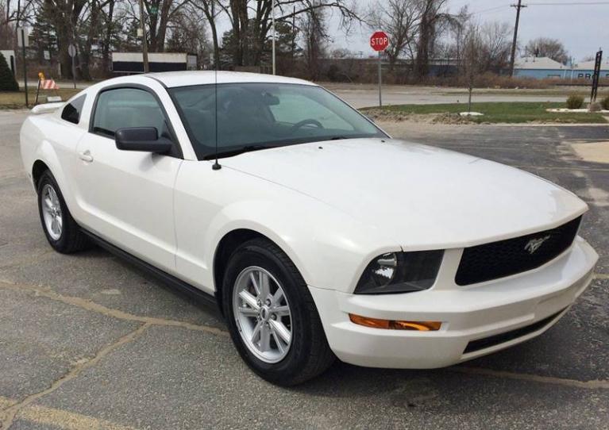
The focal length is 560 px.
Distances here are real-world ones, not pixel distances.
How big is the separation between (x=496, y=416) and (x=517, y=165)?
23.7 feet

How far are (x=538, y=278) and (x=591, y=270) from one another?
0.53 metres

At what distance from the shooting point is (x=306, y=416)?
8.51ft

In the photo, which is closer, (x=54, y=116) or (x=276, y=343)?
(x=276, y=343)

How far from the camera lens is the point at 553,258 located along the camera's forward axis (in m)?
2.78

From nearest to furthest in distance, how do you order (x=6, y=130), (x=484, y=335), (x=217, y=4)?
(x=484, y=335) < (x=6, y=130) < (x=217, y=4)

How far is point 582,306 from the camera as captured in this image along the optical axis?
3.74 meters

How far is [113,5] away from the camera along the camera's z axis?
5038cm

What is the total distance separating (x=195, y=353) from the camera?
319 centimetres

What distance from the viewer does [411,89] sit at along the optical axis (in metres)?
47.4

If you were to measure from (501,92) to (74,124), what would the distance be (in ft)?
129

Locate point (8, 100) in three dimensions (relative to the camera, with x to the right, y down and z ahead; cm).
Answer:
(-1256, -486, 2370)

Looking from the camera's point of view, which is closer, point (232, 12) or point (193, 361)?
point (193, 361)

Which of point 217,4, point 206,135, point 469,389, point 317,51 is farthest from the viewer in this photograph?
point 317,51

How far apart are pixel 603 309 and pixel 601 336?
0.44 meters

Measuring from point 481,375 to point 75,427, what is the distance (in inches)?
79.2

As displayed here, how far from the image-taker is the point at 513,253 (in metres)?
2.53

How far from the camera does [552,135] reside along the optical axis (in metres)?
13.6

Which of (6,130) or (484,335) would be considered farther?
(6,130)

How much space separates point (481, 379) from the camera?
2.89m

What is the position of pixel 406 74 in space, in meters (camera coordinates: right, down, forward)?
(11.30, -15.67, 62.16)

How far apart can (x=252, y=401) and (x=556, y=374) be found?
5.21ft

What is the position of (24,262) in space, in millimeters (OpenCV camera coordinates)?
(-2364, 398, 4715)
